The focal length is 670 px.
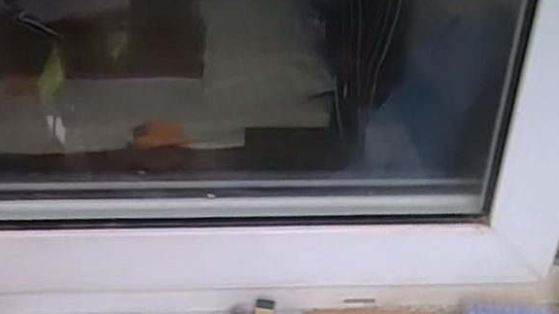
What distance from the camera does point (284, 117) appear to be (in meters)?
1.778

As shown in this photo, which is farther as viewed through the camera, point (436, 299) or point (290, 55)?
point (290, 55)

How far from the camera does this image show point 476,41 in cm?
102.6

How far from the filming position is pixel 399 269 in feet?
1.802

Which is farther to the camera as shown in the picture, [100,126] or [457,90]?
[100,126]

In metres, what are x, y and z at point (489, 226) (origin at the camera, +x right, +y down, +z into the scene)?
(0.171, 0.056, 0.537)

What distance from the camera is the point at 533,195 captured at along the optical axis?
533mm

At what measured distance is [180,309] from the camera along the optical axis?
0.565 meters

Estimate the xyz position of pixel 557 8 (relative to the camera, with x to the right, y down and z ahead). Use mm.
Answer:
(192, -103, 463)

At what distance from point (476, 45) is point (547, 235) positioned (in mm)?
549

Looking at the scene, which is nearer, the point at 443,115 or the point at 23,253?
the point at 23,253

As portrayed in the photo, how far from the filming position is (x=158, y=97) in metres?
1.832

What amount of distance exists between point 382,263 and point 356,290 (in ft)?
0.118

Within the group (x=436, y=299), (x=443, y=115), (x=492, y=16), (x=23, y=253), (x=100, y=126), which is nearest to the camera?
(x=23, y=253)

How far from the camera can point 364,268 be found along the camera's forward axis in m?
0.549

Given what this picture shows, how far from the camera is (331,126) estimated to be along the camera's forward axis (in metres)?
1.777

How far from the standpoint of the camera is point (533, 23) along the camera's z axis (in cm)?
47.1

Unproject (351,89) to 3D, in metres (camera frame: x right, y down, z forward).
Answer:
(0.188, -0.175, 1.748)

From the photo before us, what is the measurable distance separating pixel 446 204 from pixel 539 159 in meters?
0.082

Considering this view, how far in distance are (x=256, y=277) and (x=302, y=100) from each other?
4.105 ft

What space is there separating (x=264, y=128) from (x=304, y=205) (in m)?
1.195

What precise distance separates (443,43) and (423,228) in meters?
0.602

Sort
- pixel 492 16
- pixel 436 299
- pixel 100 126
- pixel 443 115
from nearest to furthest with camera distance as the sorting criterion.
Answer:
pixel 436 299 → pixel 492 16 → pixel 443 115 → pixel 100 126
